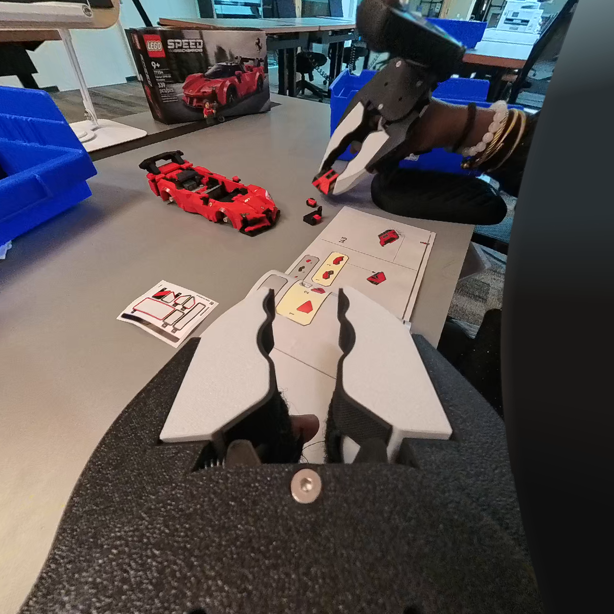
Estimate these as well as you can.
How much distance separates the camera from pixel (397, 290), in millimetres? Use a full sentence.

Pixel (397, 290) has a depth from the camera of 253mm.

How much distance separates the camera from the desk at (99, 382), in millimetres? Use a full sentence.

The desk at (99, 382) has a depth from the camera of 180mm.

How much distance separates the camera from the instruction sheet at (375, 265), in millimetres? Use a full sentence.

The instruction sheet at (375, 265) has a depth from the camera of 277mm.

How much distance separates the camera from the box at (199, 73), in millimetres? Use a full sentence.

The box at (199, 73) has a depth from the camera of 537mm.

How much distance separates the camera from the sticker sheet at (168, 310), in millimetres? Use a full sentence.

The sticker sheet at (168, 310) has a depth from the camera of 222mm.

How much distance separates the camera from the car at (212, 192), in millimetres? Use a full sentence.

The car at (212, 192) has a depth from the camera of 332mm.

